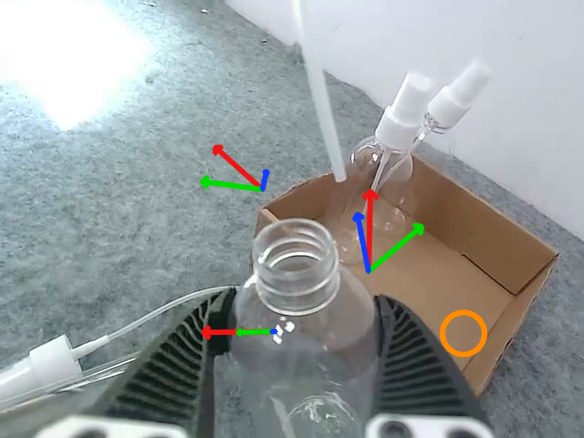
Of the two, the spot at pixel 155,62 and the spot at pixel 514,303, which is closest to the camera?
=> The spot at pixel 514,303.
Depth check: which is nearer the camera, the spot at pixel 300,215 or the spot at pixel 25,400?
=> The spot at pixel 25,400.
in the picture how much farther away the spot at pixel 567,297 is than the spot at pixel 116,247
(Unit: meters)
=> Approximately 0.080 m.
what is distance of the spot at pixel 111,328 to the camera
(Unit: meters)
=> Approximately 0.243 m.
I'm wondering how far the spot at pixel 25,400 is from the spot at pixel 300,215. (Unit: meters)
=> Approximately 0.200 m.
